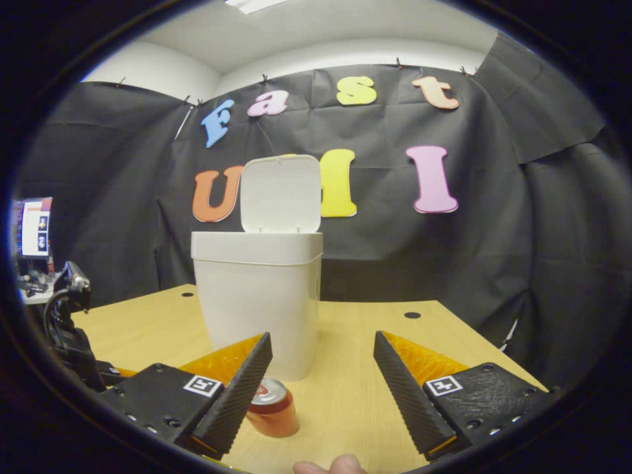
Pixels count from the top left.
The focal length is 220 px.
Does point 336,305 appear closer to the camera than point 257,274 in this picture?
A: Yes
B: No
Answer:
B: No
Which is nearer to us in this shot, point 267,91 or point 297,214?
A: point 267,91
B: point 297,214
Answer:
B: point 297,214
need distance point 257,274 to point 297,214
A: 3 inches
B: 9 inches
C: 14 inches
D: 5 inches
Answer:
B: 9 inches
